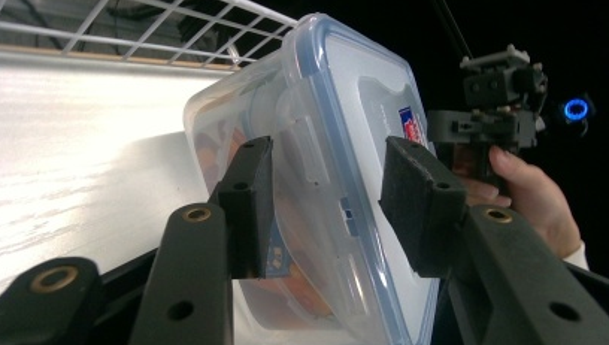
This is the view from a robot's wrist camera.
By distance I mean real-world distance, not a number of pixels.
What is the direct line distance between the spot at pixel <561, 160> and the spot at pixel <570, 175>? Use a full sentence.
The spot at pixel <570, 175> lies at a distance from the spot at pixel <561, 160> of about 56 mm.

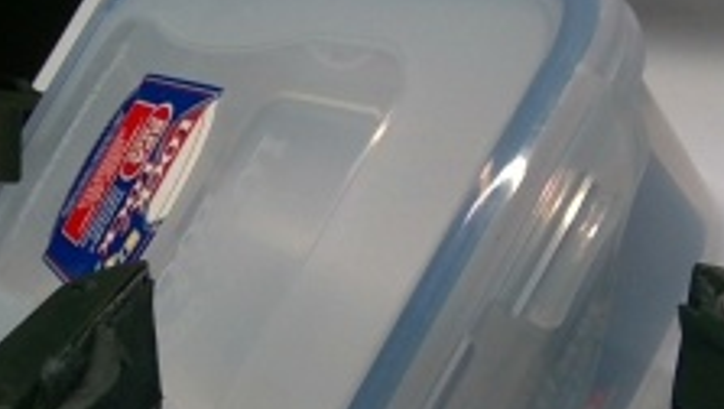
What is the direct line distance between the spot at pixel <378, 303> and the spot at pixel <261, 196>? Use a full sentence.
The spot at pixel <261, 196> lies at a distance from the spot at pixel <378, 303> of about 36 mm.

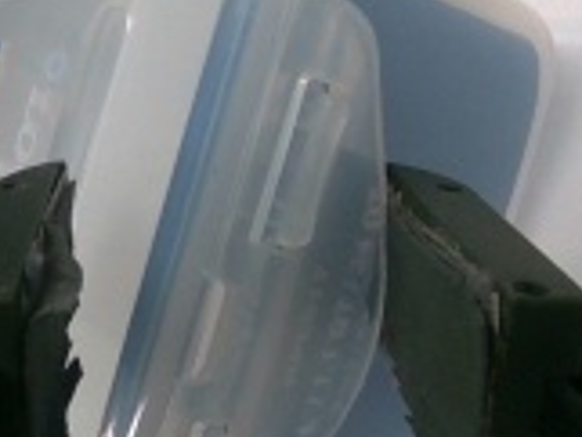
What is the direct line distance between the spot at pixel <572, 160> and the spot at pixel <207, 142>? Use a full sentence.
The spot at pixel <207, 142> lies at a distance from the spot at pixel <572, 160> of about 81 mm.

